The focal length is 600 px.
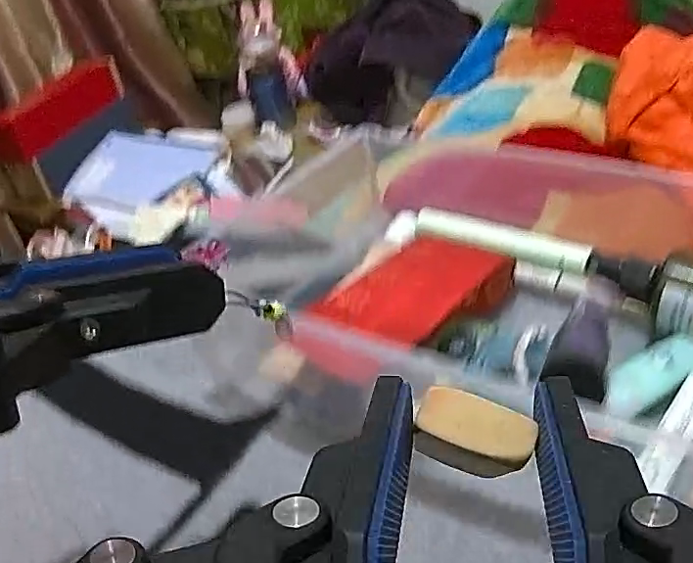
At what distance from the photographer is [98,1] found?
165.6 cm

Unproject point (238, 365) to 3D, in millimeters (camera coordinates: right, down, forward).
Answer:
(-52, 40, 285)

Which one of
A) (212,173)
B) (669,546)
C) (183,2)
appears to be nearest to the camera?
(669,546)

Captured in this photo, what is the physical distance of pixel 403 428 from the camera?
104mm

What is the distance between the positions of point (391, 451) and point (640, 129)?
21.54 inches

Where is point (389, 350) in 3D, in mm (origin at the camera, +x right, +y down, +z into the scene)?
(14, 23, 204)

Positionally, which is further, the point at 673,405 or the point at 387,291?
the point at 387,291

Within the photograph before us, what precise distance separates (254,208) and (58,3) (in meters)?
1.759

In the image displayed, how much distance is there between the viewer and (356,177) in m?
0.363

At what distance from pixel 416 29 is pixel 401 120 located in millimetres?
167

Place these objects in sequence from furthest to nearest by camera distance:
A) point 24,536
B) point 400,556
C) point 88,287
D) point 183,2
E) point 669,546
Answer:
point 183,2
point 24,536
point 400,556
point 88,287
point 669,546

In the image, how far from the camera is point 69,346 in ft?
0.406

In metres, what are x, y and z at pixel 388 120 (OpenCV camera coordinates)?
(0.070, -0.288, 1.062)

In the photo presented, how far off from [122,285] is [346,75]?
3.214 ft

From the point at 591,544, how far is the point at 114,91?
4.194ft

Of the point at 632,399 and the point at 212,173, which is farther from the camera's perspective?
the point at 212,173

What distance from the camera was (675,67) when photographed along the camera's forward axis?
52.6 centimetres

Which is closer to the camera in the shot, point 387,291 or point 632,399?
point 632,399

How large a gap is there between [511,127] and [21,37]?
160.3cm

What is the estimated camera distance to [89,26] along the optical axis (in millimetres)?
1709

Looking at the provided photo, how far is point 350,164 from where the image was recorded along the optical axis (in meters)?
0.357

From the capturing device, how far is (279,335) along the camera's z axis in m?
0.239

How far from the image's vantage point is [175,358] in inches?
13.18
